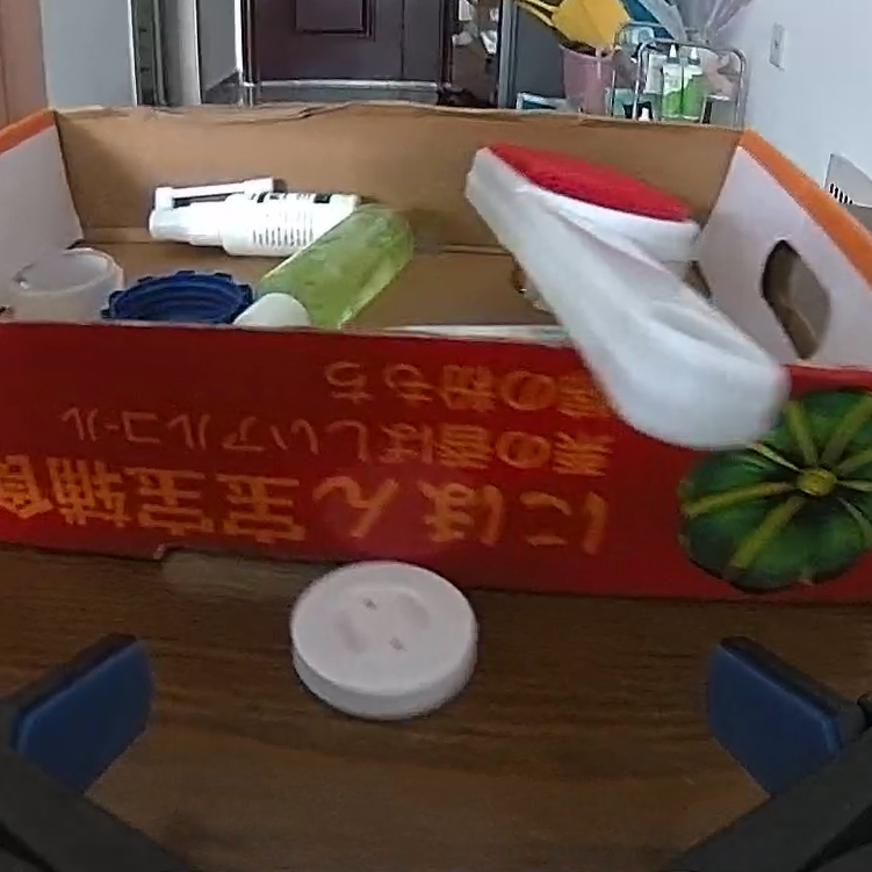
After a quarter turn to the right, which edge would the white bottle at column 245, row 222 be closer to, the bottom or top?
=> Top.
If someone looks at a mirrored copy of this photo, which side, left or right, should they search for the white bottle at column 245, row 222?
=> Right.
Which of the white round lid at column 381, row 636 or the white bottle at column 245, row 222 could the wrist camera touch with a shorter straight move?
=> The white round lid.
